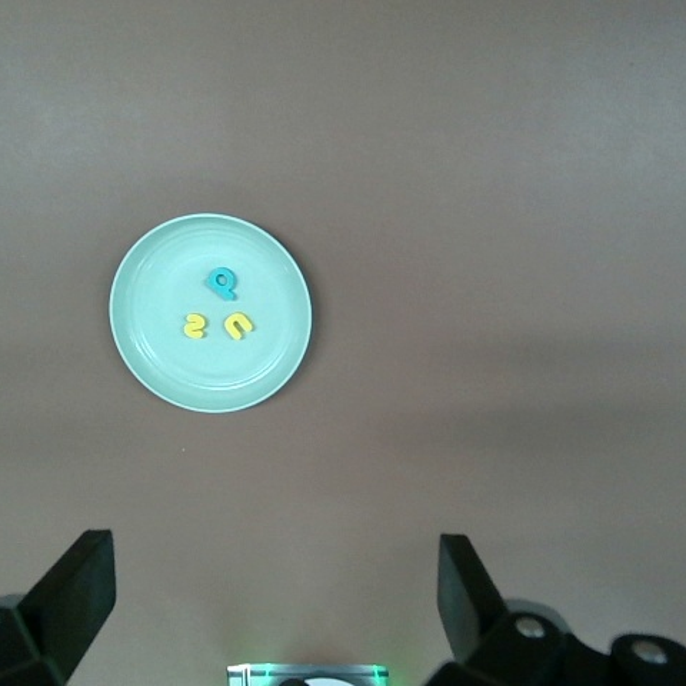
up or down in the picture so the gripper points at the blue plate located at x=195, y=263 Up
How much left-right adjustment before the fingers are lined up with the blue plate? 4 inches left
How far in the gripper's pointing direction does the blue plate lie beyond the fingertips? 16 inches
